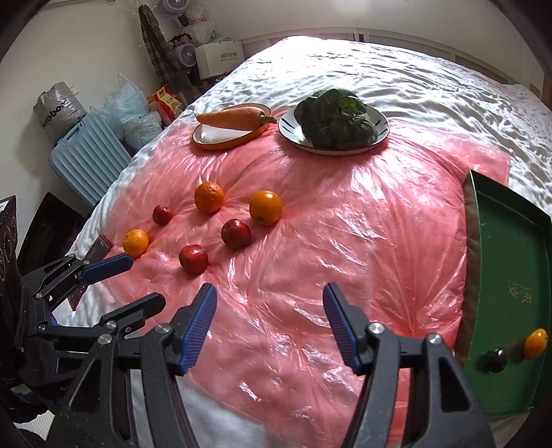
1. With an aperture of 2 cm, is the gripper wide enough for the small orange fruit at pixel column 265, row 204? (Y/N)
N.
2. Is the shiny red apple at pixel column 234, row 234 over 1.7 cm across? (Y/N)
Y.
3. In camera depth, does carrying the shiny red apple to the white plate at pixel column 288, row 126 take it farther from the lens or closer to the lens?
Farther.
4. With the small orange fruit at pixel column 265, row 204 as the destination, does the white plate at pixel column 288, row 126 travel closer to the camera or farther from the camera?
Closer.
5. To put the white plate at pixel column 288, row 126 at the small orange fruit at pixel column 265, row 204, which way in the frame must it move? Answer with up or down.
Down.
